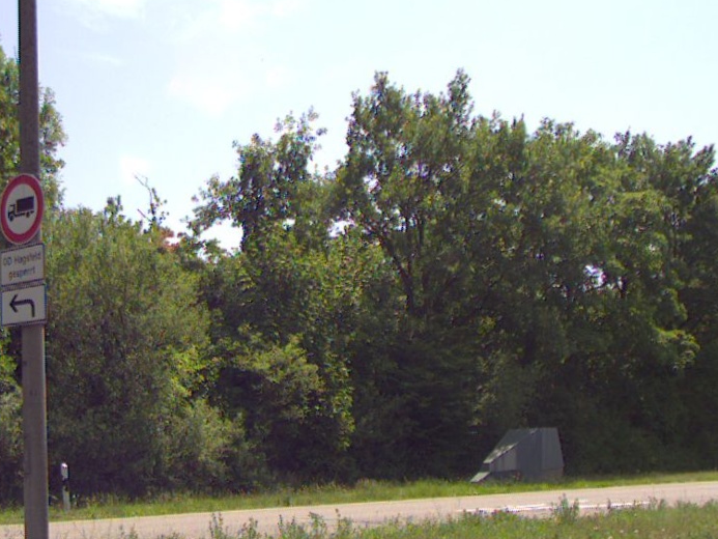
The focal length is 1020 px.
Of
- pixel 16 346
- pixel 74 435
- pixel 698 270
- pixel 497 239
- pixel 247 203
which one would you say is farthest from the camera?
pixel 698 270

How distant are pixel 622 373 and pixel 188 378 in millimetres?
22503

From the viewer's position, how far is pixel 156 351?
2850 centimetres

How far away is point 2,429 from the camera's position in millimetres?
21280

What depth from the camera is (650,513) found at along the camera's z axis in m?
14.3

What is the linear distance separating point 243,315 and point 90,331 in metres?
9.76

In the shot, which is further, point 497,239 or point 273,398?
point 497,239

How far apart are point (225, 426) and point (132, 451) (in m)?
3.25

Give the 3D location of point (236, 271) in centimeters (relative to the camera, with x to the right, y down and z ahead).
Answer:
(-355, 2, 2989)

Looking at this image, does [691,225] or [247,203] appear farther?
[691,225]

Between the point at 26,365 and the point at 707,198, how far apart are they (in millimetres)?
33089

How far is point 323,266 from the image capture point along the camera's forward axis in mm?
31927

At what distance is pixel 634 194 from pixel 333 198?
1164 centimetres

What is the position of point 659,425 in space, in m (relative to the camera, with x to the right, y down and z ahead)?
(12.05, 6.32, 45.50)

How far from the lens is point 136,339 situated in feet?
78.5

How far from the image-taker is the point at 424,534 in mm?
11224

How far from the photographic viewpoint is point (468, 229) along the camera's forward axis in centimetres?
3371

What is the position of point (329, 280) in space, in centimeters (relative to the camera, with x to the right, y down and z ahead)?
(-97, 32, 3233)

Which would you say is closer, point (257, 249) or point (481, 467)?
point (481, 467)

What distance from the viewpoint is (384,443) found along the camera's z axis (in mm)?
30896

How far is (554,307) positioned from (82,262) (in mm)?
21204

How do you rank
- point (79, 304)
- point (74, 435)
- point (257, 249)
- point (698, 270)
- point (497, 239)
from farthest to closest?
point (698, 270) > point (497, 239) > point (257, 249) > point (79, 304) > point (74, 435)

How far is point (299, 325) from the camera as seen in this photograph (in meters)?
30.0
